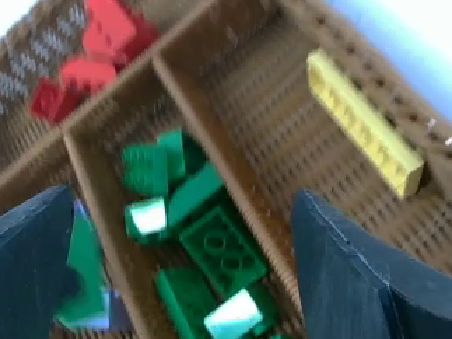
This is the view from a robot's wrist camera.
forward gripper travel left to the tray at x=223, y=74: 21.0 cm
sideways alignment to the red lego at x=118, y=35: left: 5.1 cm
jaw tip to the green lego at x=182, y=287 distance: 19.3 cm
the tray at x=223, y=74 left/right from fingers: right: 2.2 cm
